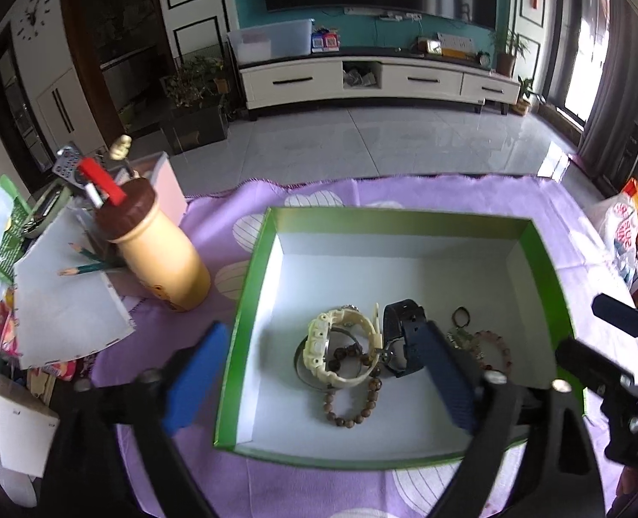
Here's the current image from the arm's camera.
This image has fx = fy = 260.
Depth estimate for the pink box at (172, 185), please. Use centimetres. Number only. 31.6
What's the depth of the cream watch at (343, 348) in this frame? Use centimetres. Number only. 22.4
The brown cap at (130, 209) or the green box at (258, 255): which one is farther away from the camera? green box
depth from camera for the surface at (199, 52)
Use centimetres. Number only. 123.0
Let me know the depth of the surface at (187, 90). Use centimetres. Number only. 126.7
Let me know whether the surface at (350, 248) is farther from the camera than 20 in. No.
